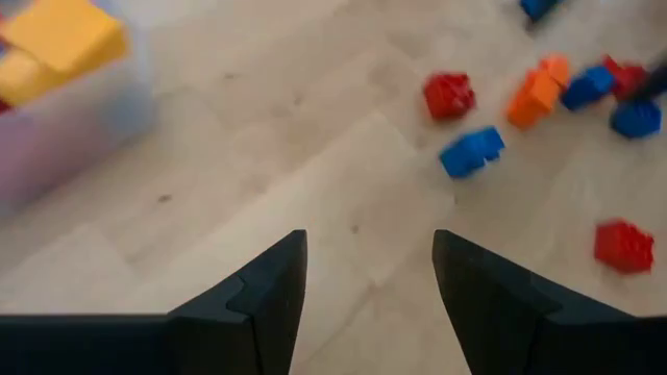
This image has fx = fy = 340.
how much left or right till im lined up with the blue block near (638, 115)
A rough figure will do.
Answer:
0.27m right
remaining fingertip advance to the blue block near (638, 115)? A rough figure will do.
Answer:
0.22m
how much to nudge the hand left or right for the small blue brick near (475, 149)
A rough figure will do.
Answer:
0.09m right
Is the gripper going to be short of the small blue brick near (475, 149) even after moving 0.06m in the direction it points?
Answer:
Yes
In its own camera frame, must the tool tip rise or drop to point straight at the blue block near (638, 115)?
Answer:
Up
